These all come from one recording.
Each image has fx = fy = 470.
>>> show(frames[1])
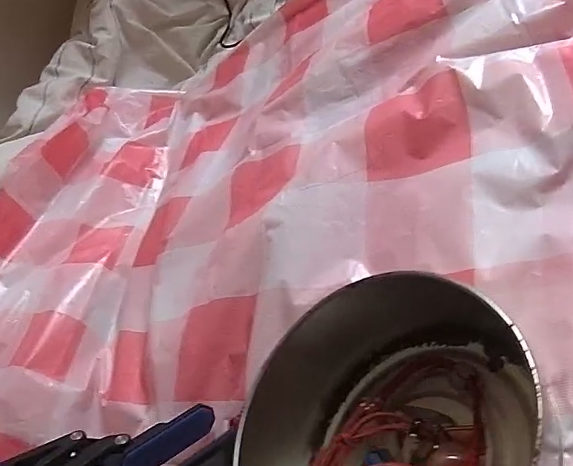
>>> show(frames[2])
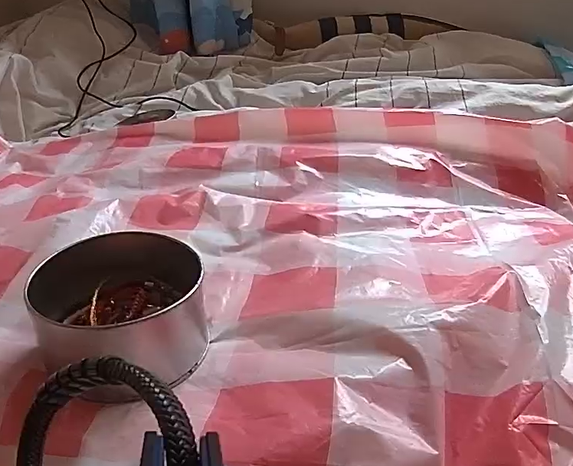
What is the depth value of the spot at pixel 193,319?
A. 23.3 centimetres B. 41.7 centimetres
A
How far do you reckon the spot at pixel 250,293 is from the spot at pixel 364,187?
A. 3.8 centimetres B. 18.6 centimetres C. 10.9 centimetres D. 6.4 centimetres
B
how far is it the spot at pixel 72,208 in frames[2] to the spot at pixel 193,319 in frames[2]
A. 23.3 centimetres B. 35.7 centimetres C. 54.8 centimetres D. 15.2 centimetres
A
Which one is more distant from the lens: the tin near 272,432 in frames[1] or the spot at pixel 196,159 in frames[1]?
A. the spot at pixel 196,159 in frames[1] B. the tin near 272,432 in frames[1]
A
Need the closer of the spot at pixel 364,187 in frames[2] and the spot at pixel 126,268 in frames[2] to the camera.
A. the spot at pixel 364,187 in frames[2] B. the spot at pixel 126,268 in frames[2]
B
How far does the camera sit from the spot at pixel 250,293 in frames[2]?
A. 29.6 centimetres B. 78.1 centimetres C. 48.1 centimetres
A
